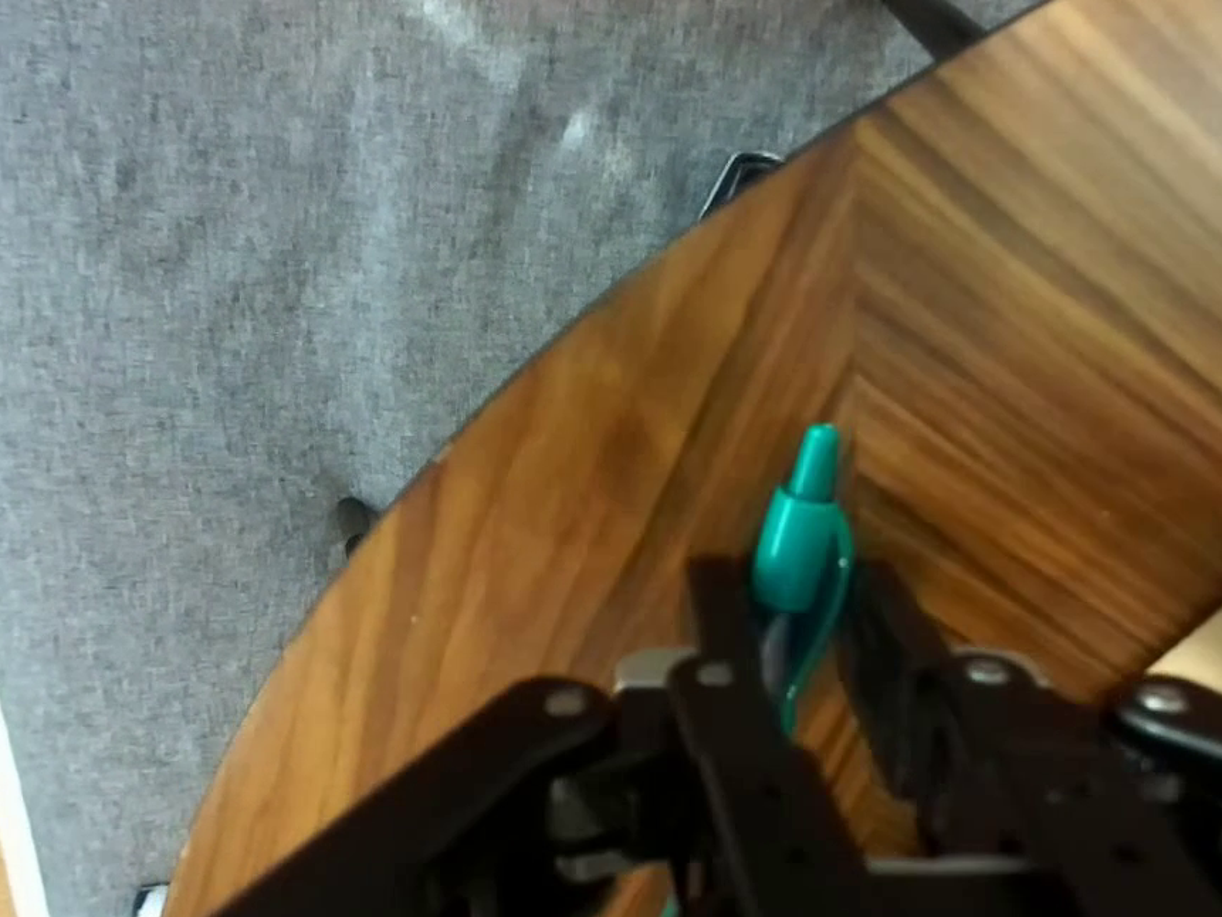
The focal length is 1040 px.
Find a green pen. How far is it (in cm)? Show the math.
Position in the image: (805, 547)
Edges: (749, 563), (848, 590)
Size in pixels = √((848 − 749)² + (590 − 563)²) = 103 px
Actual size ≈ 1.6 cm
Depth = focal length × actual size ÷ size in pixels = 1040 × 1.6 ÷ 103 = 16.2 cm
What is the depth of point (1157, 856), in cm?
8.8
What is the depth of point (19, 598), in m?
0.68
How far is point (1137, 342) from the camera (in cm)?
16.0
